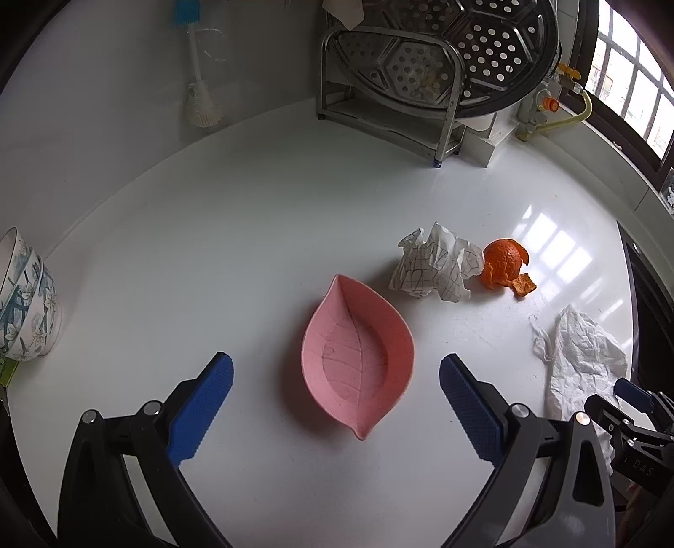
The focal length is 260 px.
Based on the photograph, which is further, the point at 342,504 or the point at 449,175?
the point at 449,175

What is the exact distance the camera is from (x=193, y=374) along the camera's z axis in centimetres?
14.6

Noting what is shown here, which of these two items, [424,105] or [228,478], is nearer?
[228,478]

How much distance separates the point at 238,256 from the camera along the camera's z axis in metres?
0.201

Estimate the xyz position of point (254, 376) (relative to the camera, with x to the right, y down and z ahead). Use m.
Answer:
(-0.052, 0.059, 0.149)

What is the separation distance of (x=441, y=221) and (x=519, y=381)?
0.162 m

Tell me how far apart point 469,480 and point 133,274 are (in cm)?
31.6

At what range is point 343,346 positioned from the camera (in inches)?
6.29

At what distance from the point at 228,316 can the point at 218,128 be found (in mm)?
251

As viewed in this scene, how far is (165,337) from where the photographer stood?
6.23 inches

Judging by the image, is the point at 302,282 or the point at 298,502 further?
the point at 302,282

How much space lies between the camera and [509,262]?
0.169 metres

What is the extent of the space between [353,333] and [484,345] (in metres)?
0.099

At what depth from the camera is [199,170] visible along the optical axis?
0.277 m

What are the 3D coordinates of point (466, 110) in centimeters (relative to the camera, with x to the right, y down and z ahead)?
(14.9, -19.8, 22.0)

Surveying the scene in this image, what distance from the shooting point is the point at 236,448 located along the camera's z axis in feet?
0.402

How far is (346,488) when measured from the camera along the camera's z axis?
0.371 ft

